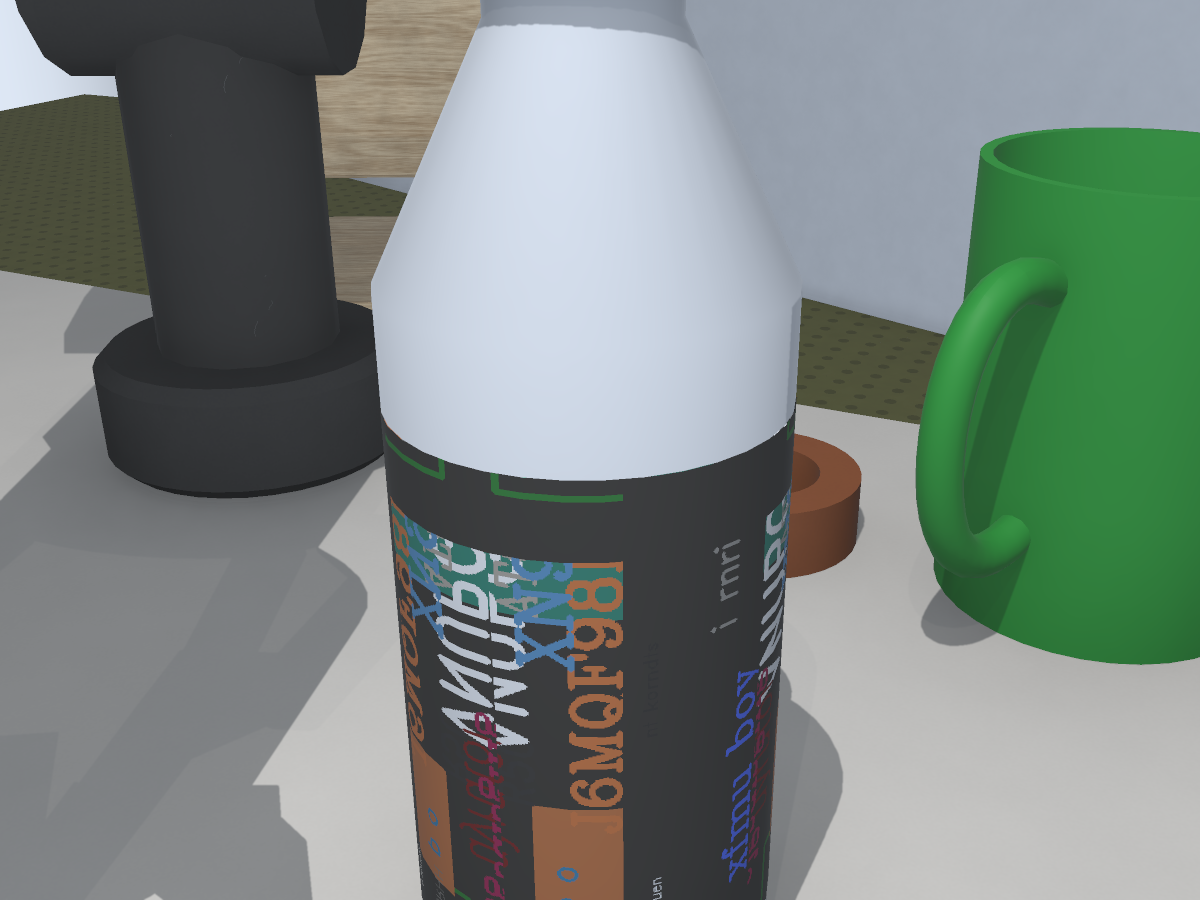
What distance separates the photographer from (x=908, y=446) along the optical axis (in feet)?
1.362

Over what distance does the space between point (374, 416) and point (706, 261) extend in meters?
0.254

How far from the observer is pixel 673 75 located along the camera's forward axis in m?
0.157

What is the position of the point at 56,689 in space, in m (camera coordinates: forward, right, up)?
(0.297, -0.125, -0.055)

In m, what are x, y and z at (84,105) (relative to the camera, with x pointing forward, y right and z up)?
(5.512, -2.197, 1.468)

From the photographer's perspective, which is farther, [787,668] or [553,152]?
[787,668]

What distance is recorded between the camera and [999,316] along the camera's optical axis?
0.262 m

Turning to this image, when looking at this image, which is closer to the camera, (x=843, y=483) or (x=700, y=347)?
(x=700, y=347)

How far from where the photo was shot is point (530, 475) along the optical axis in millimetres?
160

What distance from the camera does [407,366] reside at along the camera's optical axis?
0.164 metres

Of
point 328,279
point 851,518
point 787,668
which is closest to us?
point 787,668

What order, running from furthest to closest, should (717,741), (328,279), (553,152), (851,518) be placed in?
(328,279)
(851,518)
(717,741)
(553,152)

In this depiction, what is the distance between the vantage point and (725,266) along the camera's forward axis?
0.518ft

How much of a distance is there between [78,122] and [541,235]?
555.9 centimetres

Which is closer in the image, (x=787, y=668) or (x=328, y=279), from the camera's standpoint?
(x=787, y=668)

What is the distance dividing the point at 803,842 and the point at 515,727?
0.096 metres

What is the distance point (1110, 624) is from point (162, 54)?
0.282 meters

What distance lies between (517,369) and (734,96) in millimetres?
2968

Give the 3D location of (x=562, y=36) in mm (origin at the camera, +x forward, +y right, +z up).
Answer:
(153, -4, 49)

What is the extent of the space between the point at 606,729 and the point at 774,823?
0.305 ft

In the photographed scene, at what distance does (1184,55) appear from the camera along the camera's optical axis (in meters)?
2.264

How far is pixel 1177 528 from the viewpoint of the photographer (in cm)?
28.7

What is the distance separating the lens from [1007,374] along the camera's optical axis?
293mm
